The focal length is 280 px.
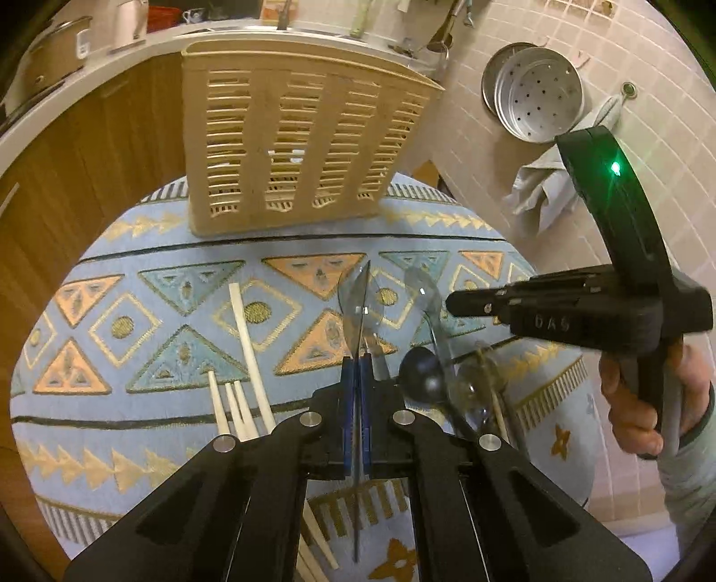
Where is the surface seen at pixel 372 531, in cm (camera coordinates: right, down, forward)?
(0.9, 14.4, 12.3)

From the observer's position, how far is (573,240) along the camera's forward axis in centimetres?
44.7

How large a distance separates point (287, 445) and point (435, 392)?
135 millimetres

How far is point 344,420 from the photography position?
8.0cm

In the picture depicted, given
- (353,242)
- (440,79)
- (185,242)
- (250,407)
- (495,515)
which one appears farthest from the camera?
(440,79)

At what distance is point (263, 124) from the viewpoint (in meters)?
0.137

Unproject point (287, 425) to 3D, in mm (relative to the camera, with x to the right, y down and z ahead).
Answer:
(-21, 38, 73)

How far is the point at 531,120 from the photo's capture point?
47.2cm

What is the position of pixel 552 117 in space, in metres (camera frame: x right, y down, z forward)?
(0.452, -0.414, 0.412)

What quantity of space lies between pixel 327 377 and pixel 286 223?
132mm

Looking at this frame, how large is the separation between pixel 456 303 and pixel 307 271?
0.375 ft

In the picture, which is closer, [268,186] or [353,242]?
[268,186]

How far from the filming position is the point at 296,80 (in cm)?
11.9

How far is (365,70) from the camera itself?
12.7 centimetres

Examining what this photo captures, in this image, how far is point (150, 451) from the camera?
0.108 meters

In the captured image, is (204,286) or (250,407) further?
(204,286)

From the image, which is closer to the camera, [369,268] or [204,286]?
[204,286]

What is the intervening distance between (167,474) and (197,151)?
19.6 cm

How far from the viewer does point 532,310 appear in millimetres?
124

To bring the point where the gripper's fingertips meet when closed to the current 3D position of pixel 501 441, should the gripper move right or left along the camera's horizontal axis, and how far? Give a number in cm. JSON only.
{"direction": "right", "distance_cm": 4.1}

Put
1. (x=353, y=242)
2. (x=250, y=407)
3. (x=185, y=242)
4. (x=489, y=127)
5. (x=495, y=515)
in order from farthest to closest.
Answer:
(x=489, y=127)
(x=353, y=242)
(x=185, y=242)
(x=250, y=407)
(x=495, y=515)

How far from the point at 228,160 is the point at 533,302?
203 millimetres

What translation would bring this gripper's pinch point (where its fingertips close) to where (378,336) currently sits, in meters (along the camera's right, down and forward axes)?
(0.016, -0.006, 0.070)

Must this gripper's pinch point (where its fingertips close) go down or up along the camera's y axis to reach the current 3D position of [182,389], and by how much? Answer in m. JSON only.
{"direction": "down", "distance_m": 0.021}

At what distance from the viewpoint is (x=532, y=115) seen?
46.5 centimetres

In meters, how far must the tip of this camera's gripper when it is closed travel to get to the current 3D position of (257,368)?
0.069

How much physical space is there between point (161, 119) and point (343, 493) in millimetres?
1144
